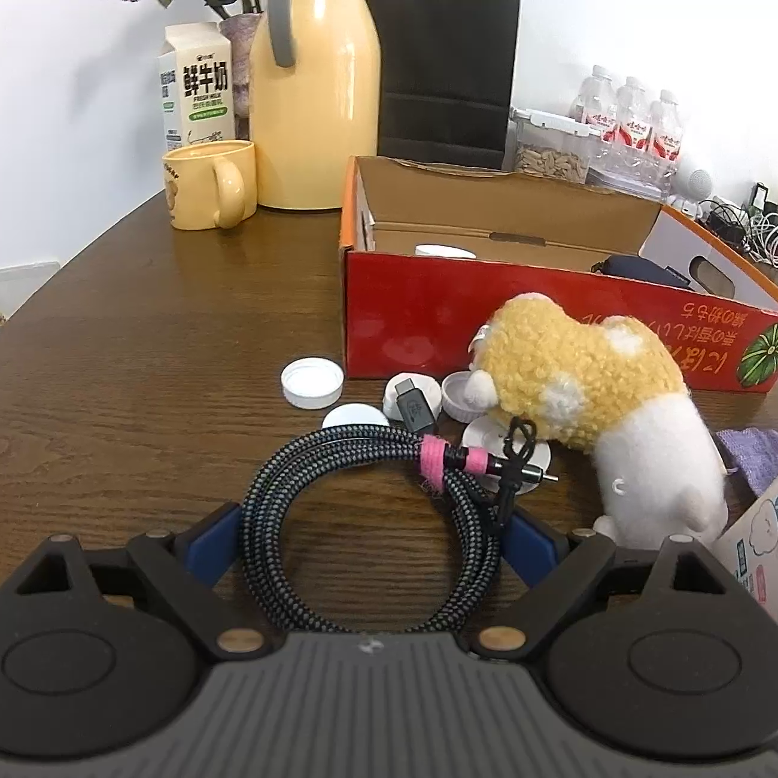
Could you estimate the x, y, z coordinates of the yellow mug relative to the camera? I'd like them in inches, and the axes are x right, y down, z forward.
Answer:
(-5.8, -7.9, 14.0)
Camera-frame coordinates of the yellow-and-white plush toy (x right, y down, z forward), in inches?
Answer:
(3.6, -0.1, 6.3)
